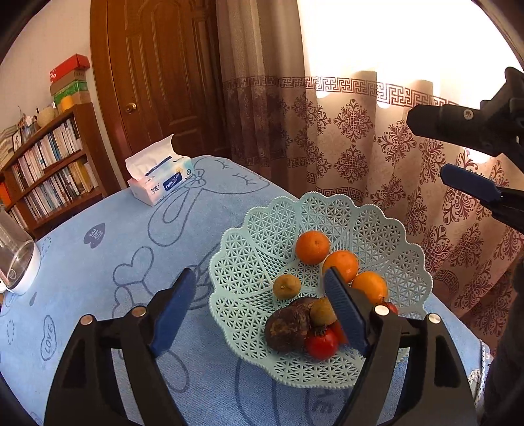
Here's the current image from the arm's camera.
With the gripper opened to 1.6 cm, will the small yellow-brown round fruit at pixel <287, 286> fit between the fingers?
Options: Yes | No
No
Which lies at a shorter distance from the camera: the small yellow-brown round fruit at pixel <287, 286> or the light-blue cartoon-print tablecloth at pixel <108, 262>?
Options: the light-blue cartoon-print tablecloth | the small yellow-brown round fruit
the small yellow-brown round fruit
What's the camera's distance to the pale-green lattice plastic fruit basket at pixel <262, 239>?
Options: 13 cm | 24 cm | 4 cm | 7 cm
24 cm
